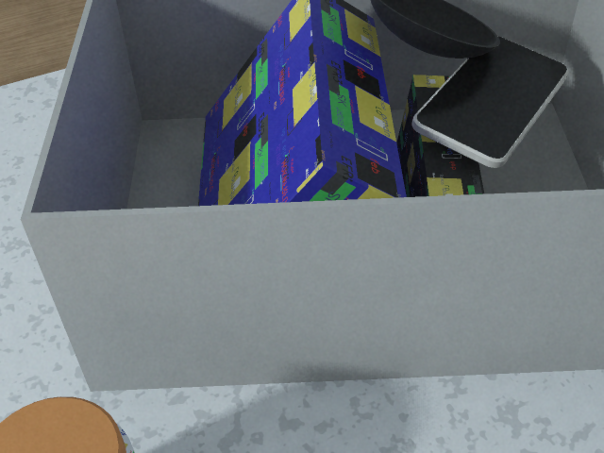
estimated depth of the phone at [491, 102] (centimeters) = 55.5
depth reading for the spot at [118, 13] (centimeters) = 65.8
depth at the bowl at [439, 22] (centimeters) = 62.8
the spot at [567, 287] distance to camera (centimeters) = 47.5
